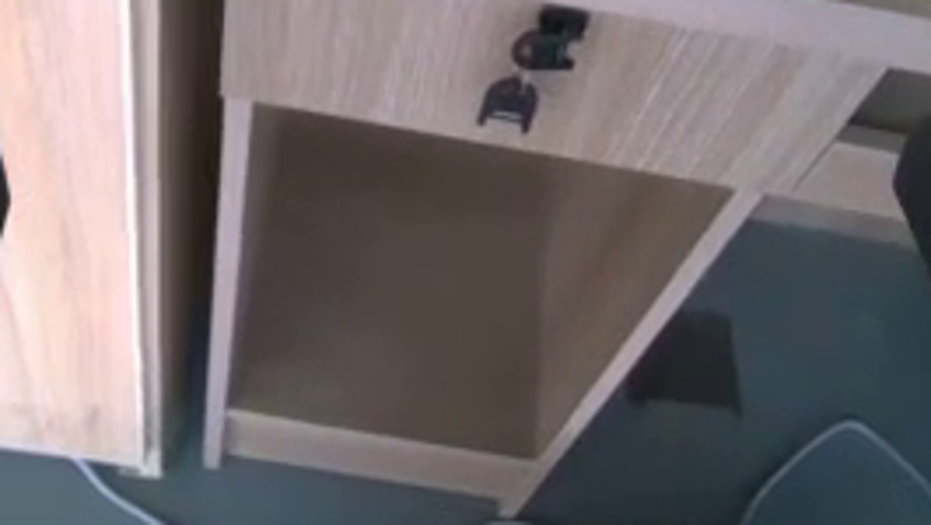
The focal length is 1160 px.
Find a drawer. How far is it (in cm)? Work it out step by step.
Position in the image: (365, 47)
Edges: (230, 20), (836, 132)
Size in the image = √((836 − 230)² + (132 − 20)²) = 616 px
Physical size ≈ 28.5 cm
Distance from the camera = focal length × physical size ÷ size in the image = 1160 × 28.5 ÷ 616 = 53.7 cm
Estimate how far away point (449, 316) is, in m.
1.018
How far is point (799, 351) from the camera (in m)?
1.164
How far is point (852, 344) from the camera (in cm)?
117.3
